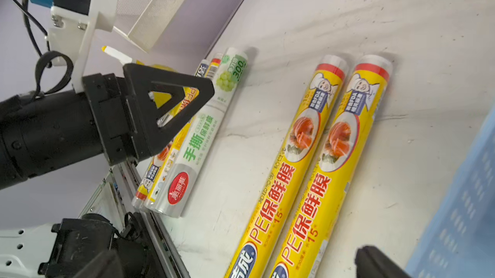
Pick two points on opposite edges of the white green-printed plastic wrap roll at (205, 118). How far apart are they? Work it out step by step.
Real span ≈ 30.3 cm
Opposite edges: (162, 213), (237, 49)
Apparent span = √((237 - 162)² + (213 - 49)²) = 180 px
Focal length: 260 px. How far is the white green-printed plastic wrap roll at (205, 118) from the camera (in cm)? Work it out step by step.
Distance from the camera = focal length · real span / apparent span = 260 · 30.3 / 180 = 43.8 cm
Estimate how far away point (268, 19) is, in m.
0.558
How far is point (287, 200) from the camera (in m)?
0.310
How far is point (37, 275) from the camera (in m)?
0.339
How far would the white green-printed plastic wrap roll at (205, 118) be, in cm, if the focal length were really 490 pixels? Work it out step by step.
Distance from the camera = focal length · real span / apparent span = 490 · 30.3 / 180 = 82.5 cm
